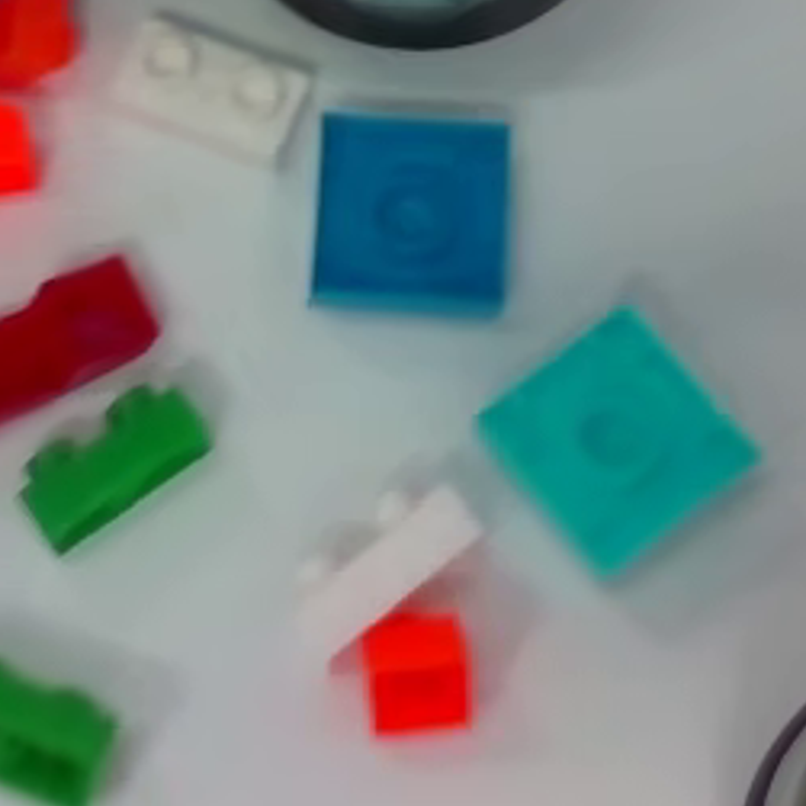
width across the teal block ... 3.3 cm
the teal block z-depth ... 30.9 cm
